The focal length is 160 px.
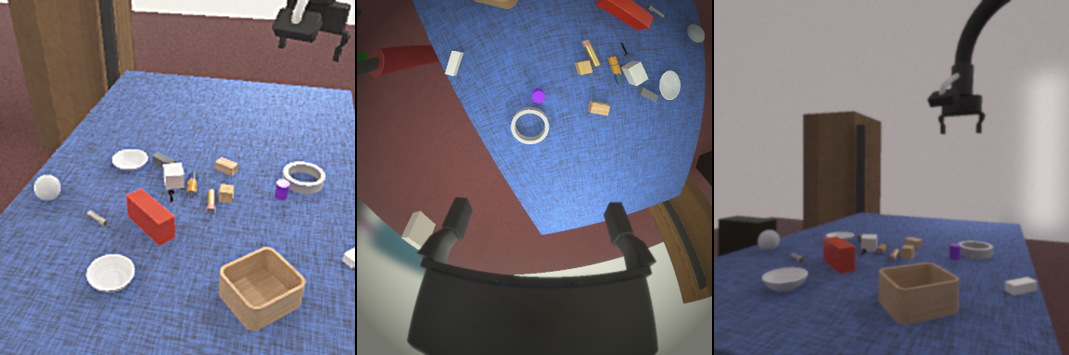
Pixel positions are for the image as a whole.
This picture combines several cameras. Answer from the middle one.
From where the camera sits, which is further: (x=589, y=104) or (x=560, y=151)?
(x=560, y=151)

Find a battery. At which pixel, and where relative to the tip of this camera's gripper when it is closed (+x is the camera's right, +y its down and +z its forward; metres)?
[591, 53], offset (0.121, -0.290, 0.160)

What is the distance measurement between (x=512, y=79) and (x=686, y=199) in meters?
1.877

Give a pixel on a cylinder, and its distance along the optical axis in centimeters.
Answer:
(538, 95), 31.8 centimeters

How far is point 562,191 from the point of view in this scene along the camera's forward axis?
0.561 metres

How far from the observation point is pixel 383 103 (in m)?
1.027

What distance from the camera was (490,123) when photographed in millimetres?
397

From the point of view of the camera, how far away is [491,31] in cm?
24.3

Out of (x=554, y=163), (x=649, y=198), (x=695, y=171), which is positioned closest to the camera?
(x=554, y=163)

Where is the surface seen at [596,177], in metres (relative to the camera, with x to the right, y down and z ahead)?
(0.212, 0.002, 0.522)

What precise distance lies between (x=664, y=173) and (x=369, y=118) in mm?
2629

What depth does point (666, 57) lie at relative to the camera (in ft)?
0.792

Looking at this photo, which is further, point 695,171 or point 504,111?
point 695,171

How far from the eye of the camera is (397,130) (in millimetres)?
1248

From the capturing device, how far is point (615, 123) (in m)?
0.391

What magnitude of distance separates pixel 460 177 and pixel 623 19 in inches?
73.11

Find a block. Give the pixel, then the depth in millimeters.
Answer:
[583,68], 279 millimeters

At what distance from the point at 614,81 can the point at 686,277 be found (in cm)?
185.7

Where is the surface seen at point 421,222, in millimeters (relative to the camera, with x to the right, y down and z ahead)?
(-1848, 732, 2116)

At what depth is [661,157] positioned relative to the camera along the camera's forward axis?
457 millimetres
